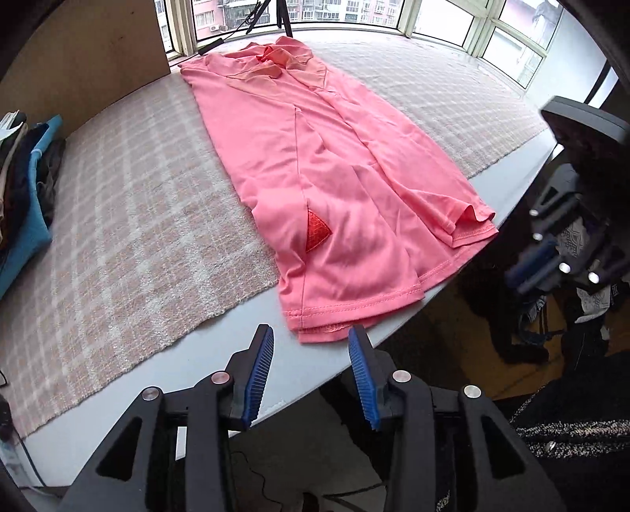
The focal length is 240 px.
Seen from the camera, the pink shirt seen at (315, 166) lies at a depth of 9 in.
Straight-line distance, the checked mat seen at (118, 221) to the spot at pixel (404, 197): 12 in.
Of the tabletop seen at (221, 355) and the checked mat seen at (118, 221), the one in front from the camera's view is the tabletop.
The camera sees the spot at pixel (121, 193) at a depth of 9 in.
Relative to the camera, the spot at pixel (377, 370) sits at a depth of 3 in.
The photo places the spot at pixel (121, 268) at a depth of 8 in.
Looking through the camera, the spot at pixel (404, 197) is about 9 in away.
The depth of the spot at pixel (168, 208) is 9 in.
